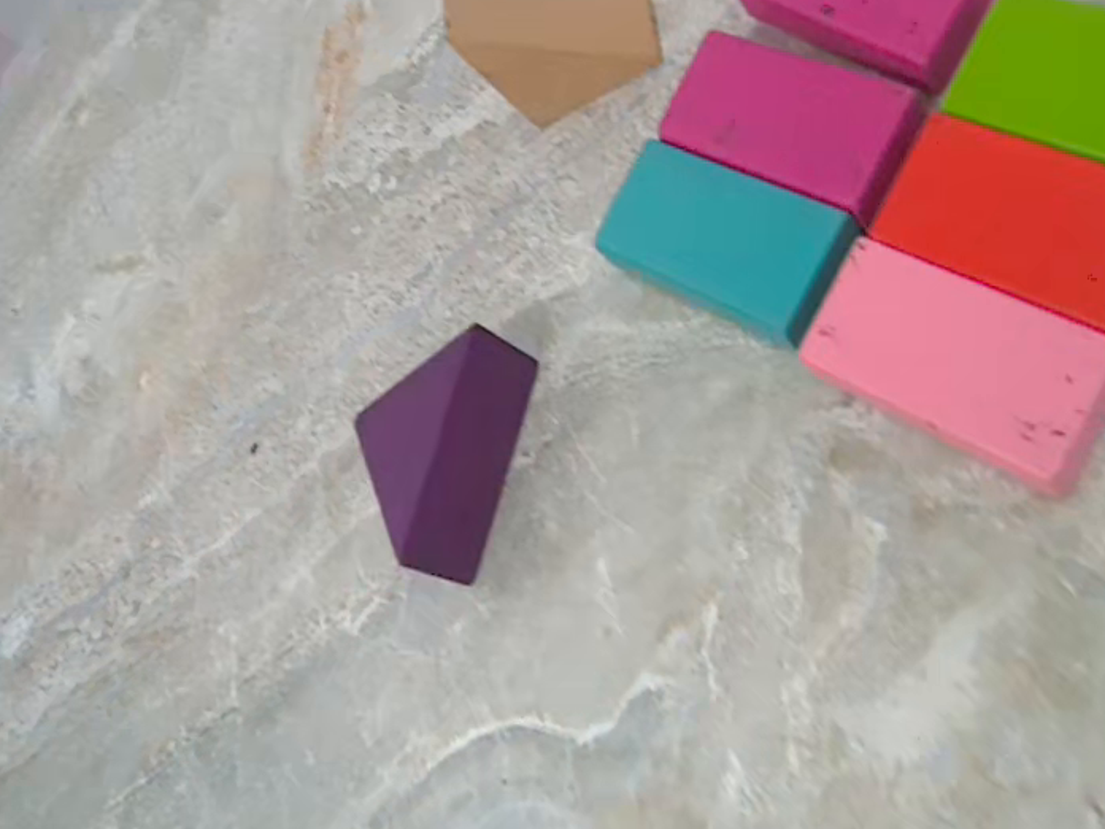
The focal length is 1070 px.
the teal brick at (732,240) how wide 30 millimeters
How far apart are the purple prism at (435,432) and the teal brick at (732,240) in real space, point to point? 82 millimeters
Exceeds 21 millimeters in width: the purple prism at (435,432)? yes
